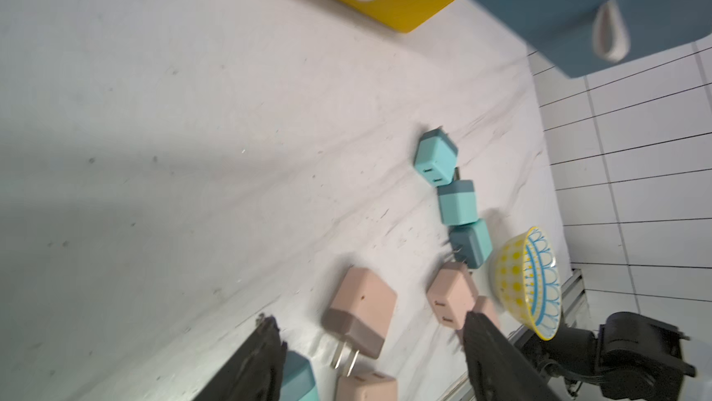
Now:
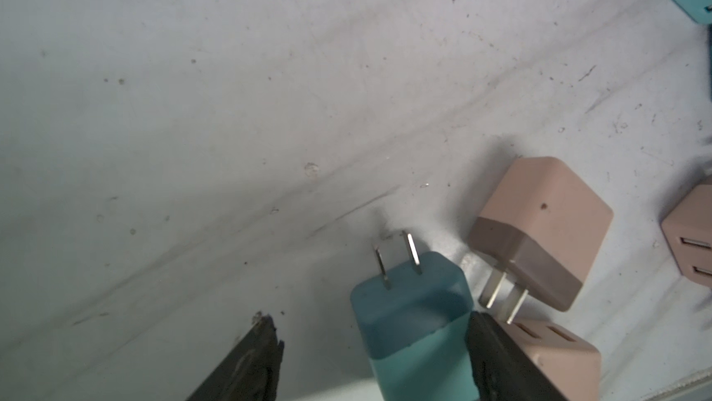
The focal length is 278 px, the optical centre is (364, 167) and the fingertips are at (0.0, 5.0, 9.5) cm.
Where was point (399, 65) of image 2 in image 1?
[281, 216]
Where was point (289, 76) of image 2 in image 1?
[207, 229]
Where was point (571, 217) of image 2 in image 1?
[376, 301]
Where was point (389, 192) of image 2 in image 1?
[273, 301]
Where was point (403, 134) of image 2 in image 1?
[283, 260]
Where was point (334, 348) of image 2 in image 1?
out of view
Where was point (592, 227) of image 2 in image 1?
[387, 305]
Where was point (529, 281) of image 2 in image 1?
[358, 344]
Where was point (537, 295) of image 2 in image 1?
[363, 353]
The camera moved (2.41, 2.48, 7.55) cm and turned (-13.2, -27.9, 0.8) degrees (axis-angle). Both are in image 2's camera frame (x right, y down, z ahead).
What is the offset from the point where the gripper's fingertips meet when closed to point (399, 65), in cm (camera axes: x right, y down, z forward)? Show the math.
Same point in image 1: (281, 216)
Lens distortion: small, but non-square pixels can throw off triangulation
Depth by eye ~ 11.1 cm
Right of the camera ~ 1.4 cm
Down from the camera ~ -3.8 cm
From the fingertips = (right, down, depth) - fingertips = (1.4, -3.8, 11.1) - (0.0, 5.0, 9.5) = (1.4, -8.8, 1.6) cm
If I closed now, would that point be between the fingertips? no
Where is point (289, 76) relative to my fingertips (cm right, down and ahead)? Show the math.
Same point in image 1: (207, 229)
Lens distortion: small, but non-square pixels can throw off triangulation
Depth by eye ~ 10.2 cm
Right of the camera ~ -2.8 cm
Down from the camera ~ -3.1 cm
From the fingertips = (right, down, depth) - fingertips = (-2.8, -3.1, 10.2) - (0.0, 5.0, 9.5) = (-2.8, -8.1, 0.7) cm
If I closed now, would that point be between the fingertips? no
